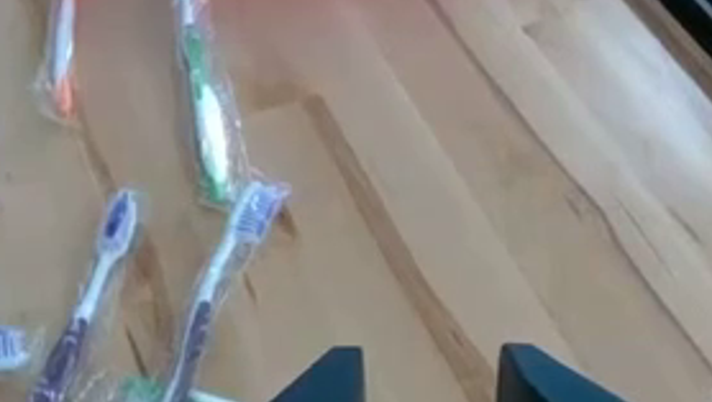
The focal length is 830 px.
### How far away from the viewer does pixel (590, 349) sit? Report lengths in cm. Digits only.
36.6

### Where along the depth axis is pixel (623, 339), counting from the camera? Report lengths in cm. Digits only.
37.0

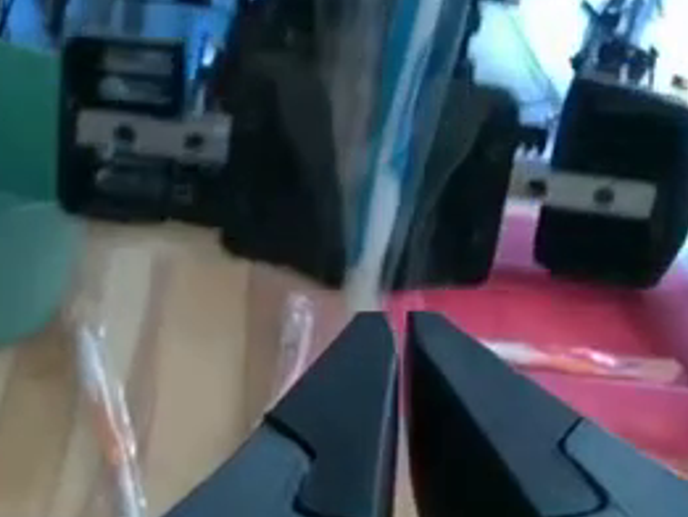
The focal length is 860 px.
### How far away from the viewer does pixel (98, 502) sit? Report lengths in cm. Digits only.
44.5

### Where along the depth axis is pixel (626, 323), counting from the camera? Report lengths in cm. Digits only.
71.9

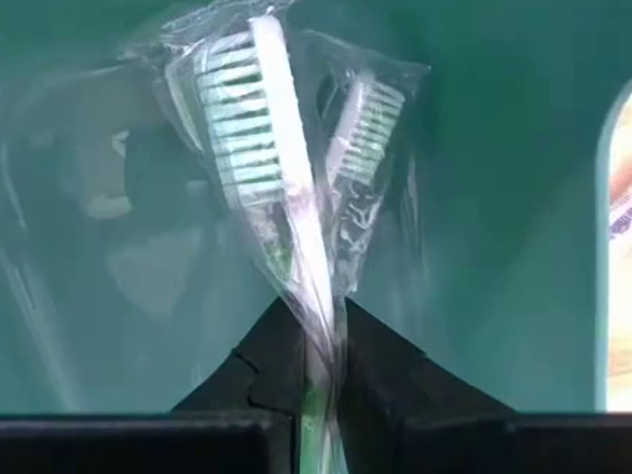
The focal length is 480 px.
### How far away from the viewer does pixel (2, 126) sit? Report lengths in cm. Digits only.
14.6

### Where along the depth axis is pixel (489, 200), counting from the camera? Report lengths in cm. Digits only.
18.0

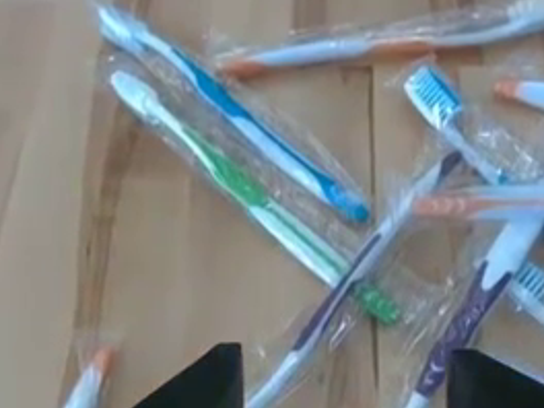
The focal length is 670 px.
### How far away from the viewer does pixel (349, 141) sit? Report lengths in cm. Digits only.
32.4

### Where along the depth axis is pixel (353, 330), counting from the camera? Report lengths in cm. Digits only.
27.6

